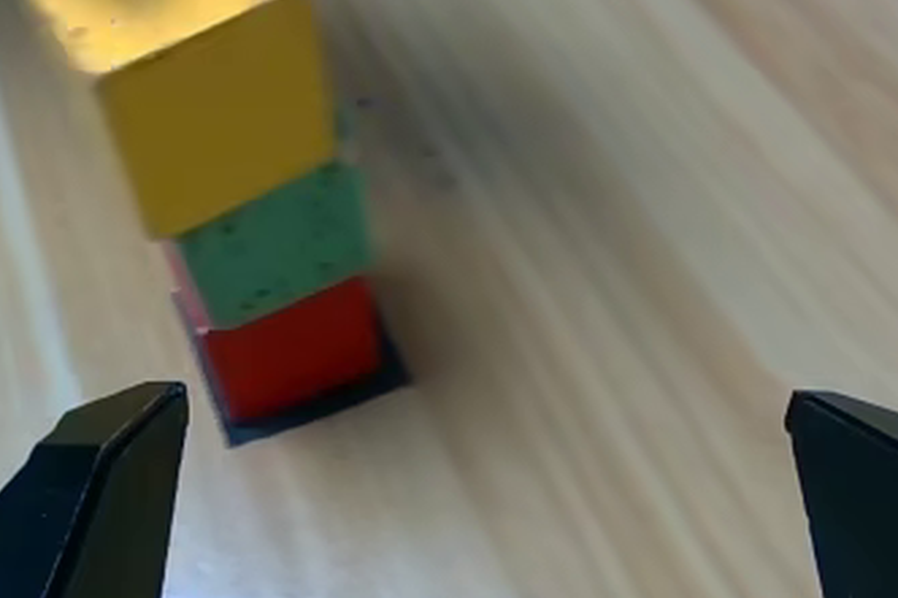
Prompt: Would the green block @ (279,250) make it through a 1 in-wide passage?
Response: no

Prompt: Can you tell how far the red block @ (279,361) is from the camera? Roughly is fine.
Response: I'd estimate 10 in.

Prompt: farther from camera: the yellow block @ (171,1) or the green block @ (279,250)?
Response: The green block is more distant.

